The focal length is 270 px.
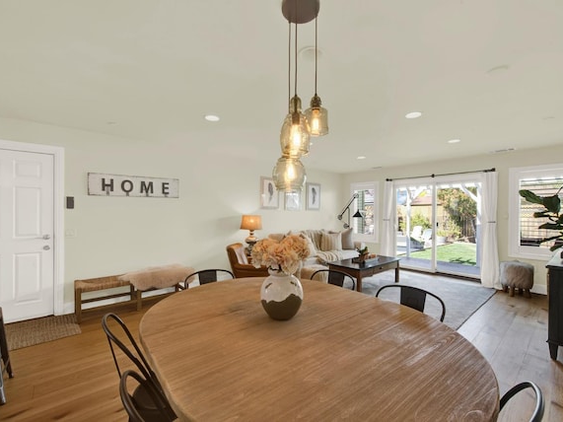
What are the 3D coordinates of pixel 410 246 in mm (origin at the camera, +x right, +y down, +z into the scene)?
(3087, 859, 6267)

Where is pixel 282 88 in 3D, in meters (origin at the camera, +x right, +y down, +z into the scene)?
(0.01, -1.09, 2.35)

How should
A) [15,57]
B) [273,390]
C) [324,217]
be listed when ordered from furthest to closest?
[324,217], [15,57], [273,390]

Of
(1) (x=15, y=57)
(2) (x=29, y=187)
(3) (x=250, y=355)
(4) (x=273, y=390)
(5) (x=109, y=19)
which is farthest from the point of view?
(2) (x=29, y=187)

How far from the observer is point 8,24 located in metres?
1.61

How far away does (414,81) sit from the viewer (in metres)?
2.18

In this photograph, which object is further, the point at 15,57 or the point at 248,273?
the point at 248,273

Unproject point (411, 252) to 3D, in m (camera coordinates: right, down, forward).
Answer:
(3.15, 1.01, 6.35)

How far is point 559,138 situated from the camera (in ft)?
12.5

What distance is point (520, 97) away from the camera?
96.3 inches

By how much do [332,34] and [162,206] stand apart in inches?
142

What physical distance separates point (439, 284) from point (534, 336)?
2.03 metres

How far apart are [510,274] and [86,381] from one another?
571 centimetres

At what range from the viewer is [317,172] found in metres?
6.67

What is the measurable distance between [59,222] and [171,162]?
1675 millimetres

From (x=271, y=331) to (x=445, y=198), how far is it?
224 inches

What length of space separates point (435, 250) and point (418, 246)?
605 mm

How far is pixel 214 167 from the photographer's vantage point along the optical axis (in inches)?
192

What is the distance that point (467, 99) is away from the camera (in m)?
2.50

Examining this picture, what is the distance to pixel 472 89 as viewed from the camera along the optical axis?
2.30m

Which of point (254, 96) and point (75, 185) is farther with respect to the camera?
point (75, 185)

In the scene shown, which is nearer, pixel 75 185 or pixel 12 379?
pixel 12 379

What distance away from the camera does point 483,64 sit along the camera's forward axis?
1.92 meters
